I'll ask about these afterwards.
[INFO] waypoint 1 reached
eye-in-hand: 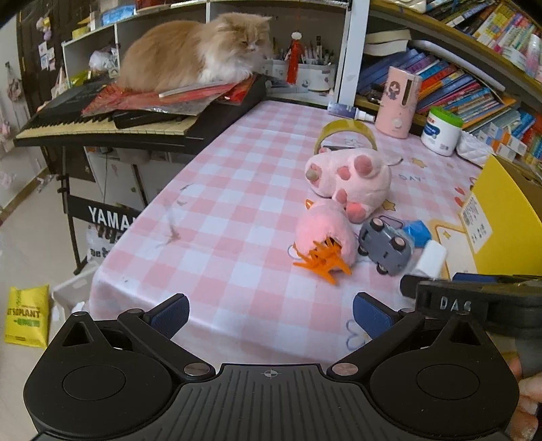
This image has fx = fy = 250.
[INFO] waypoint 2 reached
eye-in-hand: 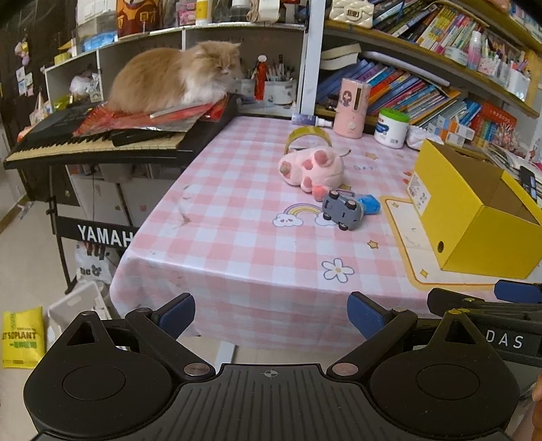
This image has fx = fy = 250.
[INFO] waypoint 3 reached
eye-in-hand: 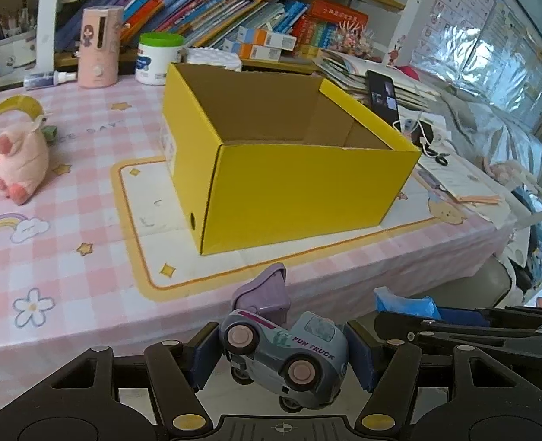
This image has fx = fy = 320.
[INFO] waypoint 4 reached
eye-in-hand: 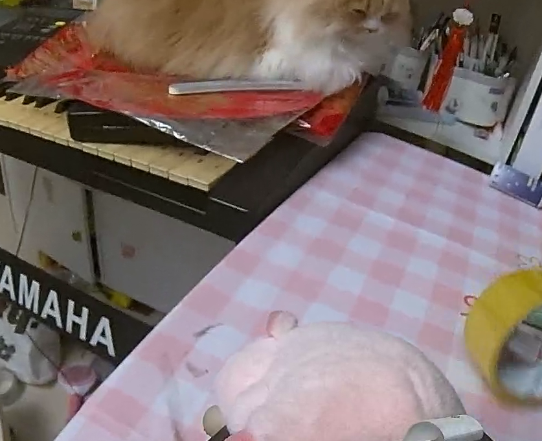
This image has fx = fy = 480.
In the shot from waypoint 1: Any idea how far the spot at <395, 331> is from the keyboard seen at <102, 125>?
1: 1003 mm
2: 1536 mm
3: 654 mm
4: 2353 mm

3

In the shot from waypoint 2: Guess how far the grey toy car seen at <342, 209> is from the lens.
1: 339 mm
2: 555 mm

1

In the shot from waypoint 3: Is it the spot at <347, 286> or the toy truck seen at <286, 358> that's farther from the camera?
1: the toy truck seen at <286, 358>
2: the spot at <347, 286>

2

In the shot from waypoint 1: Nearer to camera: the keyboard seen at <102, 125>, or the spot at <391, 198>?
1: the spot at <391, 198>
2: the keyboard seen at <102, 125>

1

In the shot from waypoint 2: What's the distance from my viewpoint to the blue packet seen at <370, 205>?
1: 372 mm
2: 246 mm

1

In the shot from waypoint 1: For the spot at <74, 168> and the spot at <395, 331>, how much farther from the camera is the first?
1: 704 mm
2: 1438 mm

2

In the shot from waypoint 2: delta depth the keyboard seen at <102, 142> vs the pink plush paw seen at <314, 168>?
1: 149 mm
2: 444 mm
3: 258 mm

1

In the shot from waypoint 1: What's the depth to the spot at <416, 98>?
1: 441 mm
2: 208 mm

1

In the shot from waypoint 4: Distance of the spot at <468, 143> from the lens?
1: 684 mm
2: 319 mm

1

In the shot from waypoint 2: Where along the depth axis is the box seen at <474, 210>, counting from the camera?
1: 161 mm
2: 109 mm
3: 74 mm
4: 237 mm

4

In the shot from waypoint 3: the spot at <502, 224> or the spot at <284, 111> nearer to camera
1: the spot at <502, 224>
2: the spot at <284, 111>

2

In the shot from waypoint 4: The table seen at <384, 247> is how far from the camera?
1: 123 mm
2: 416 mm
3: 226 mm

2

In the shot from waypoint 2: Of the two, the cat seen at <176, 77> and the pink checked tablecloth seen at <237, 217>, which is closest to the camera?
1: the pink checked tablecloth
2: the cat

1

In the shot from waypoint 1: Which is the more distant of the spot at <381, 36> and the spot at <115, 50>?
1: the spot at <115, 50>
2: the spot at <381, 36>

1

